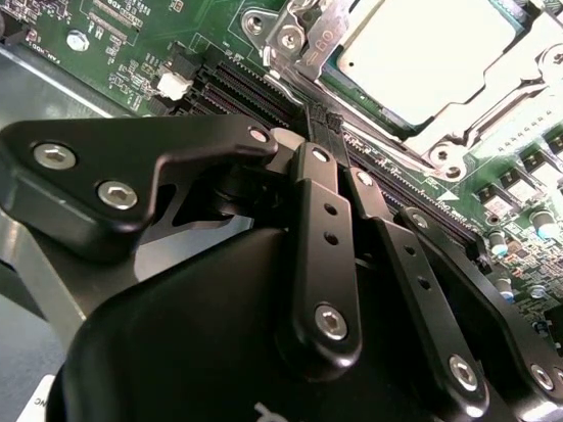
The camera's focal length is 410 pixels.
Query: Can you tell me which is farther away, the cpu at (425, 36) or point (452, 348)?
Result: Looking at the cpu at (425, 36) and point (452, 348), the one further back is the cpu at (425, 36).
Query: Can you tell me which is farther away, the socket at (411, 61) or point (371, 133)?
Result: Looking at the socket at (411, 61) and point (371, 133), the one further back is point (371, 133).
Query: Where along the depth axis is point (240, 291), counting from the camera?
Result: The camera is separated from point (240, 291) by 7.6 cm.
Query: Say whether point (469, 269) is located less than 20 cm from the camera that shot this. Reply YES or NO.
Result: YES
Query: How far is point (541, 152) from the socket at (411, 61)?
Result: The actual distance between point (541, 152) and the socket at (411, 61) is close to 6.5 cm.
